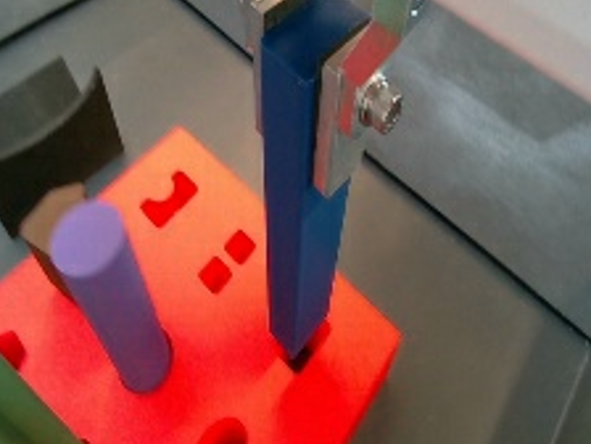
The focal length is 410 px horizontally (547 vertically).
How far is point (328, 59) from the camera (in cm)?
11.9
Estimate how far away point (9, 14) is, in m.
0.505
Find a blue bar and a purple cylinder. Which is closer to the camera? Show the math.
Blue bar: pixel (302, 225), depth ~ 15.8 cm
Purple cylinder: pixel (91, 249), depth ~ 18.2 cm
Comparison: 15.8 < 18.2
Closer: blue bar
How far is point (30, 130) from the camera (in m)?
0.422
